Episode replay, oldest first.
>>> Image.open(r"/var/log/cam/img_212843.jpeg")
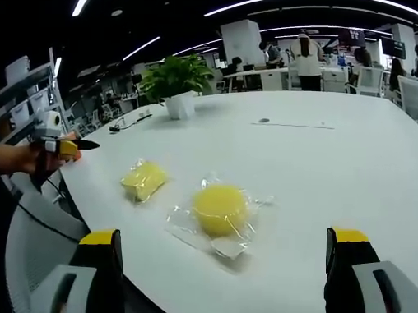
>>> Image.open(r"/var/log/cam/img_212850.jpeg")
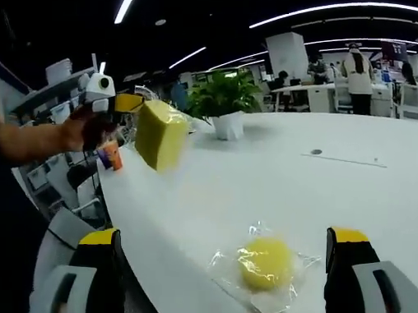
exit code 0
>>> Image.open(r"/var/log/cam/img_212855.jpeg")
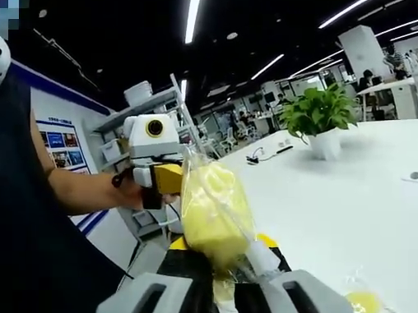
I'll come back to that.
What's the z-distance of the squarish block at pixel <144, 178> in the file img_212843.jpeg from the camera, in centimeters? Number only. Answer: 35.6
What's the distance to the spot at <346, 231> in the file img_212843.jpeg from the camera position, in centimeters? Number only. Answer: 7.2
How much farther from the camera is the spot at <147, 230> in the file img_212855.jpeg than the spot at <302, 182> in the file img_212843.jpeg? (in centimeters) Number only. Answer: 215.3
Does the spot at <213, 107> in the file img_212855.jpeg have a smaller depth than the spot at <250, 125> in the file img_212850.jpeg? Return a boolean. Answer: False
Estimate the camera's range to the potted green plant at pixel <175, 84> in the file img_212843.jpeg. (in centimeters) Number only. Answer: 75.1
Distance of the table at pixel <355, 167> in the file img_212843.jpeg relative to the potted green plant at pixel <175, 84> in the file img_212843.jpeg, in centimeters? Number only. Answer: 76.2
